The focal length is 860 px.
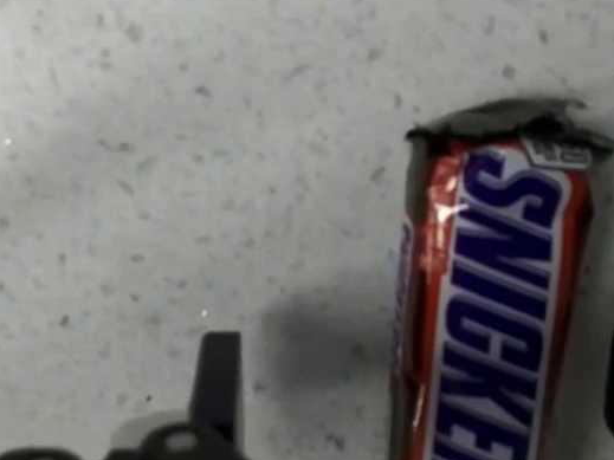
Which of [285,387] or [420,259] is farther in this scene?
[285,387]

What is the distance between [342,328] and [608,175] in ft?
0.194

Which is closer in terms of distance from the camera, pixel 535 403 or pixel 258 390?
pixel 535 403

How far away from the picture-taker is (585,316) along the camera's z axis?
0.570 feet

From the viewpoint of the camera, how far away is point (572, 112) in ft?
0.538

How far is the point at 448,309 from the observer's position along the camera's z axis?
0.151 meters

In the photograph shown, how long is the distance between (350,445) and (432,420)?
0.030 metres

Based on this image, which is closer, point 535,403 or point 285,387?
point 535,403

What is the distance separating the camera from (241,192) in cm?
17.0

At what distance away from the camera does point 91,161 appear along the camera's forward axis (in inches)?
6.69

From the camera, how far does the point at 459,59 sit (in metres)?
0.164

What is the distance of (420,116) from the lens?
0.166 meters

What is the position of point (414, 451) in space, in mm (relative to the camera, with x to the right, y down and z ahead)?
(20, 41, 158)

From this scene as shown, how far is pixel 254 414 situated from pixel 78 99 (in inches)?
2.89

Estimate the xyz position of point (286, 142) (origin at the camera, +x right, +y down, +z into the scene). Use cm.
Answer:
(-0.4, -1.7, 16.8)

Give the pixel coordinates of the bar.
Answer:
(497, 331)

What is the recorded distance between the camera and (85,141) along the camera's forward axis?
0.555ft
